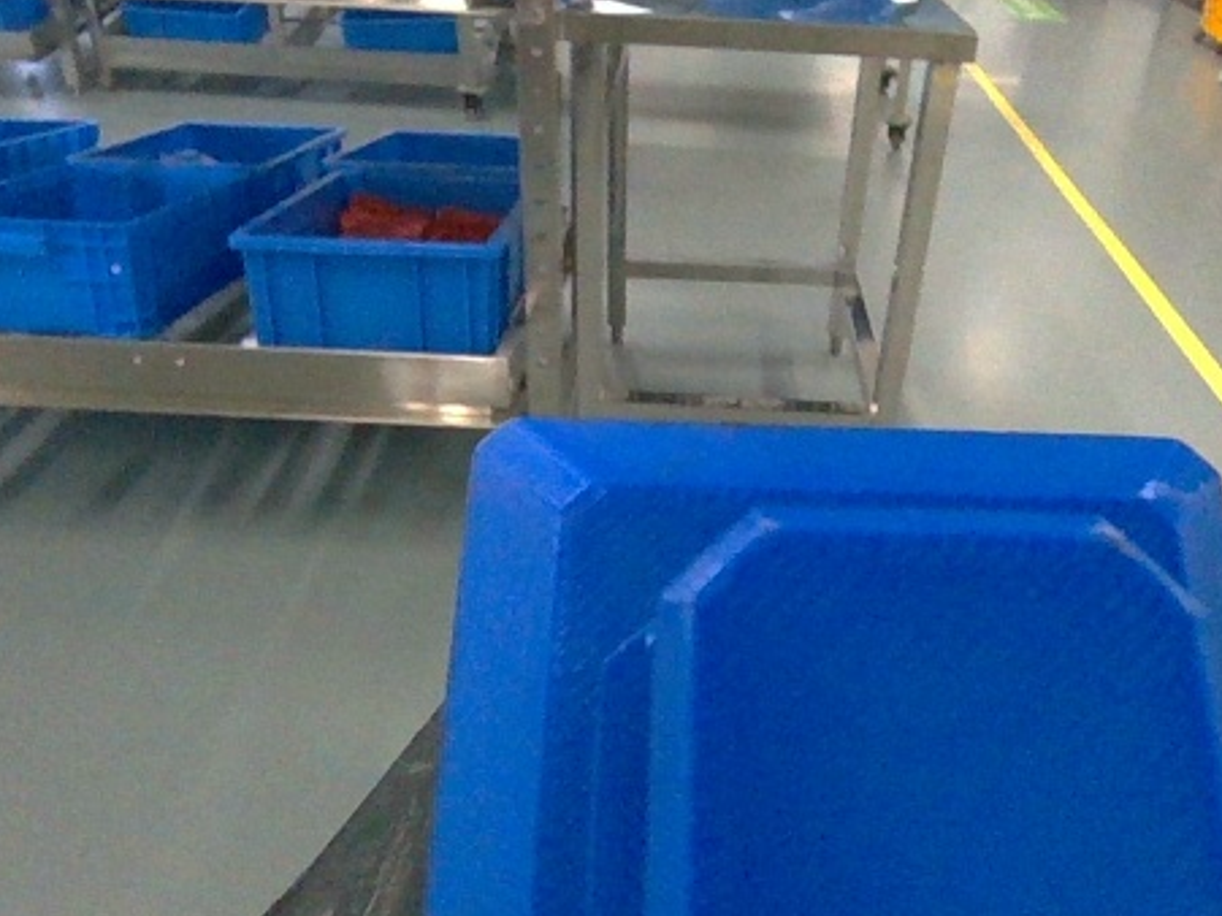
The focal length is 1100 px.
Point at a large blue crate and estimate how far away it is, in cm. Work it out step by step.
Position in the image: (326, 291)
Edges: (239, 251), (520, 264)
Apparent size = sqrt((520 - 239)^2 + (264 - 251)^2) = 281 px
True size: about 36.8 cm
Depth = focal length * true size / apparent size = 1100 * 36.8 / 281 = 144.1 cm
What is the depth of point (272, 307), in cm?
146.5
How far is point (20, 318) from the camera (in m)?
1.51
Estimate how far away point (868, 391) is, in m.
1.86
